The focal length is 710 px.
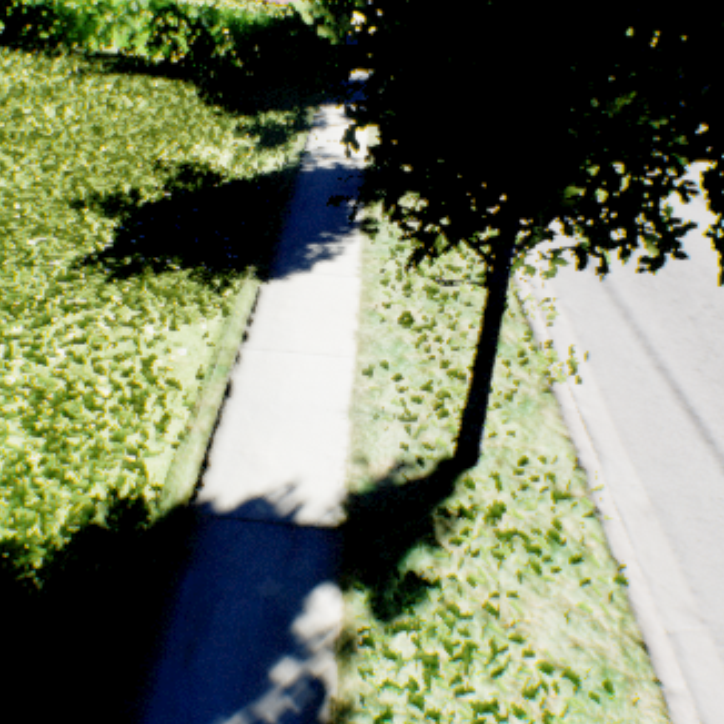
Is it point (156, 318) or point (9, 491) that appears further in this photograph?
point (156, 318)

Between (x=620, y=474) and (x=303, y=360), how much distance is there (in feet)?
9.98

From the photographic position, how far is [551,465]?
6244mm

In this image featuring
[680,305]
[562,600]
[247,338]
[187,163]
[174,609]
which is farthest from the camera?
[187,163]

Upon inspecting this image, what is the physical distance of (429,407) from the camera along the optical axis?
22.1 feet

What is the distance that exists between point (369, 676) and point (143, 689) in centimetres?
132

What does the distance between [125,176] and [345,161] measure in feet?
12.9

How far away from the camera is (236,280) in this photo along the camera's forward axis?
8.52m

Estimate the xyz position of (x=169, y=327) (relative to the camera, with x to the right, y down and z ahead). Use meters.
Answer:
(-2.05, -0.40, 7.42)

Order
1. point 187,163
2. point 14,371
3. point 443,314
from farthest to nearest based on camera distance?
point 187,163 → point 443,314 → point 14,371

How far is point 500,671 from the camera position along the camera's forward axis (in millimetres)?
4651

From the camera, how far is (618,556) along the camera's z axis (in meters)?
5.51

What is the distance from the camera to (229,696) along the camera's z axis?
4.37 meters

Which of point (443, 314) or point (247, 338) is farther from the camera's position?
point (443, 314)

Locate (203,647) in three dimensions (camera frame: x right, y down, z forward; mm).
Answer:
(-990, 1703, 4592)

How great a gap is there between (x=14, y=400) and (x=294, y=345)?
8.84 feet

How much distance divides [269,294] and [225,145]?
5.37 m

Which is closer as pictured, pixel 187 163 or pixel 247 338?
pixel 247 338

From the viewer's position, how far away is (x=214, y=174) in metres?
11.1

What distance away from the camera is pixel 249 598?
490cm

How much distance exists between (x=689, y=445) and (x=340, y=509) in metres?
3.36

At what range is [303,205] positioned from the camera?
10.5m

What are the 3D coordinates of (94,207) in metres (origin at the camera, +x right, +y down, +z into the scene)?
(-3.69, -2.14, 9.34)
